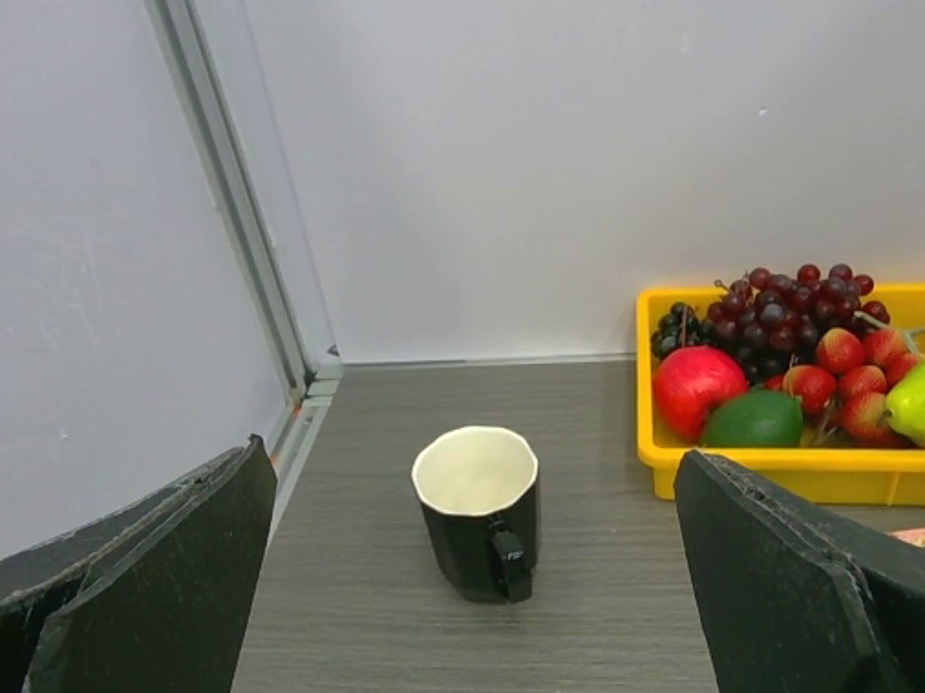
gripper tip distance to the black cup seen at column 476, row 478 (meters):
0.368
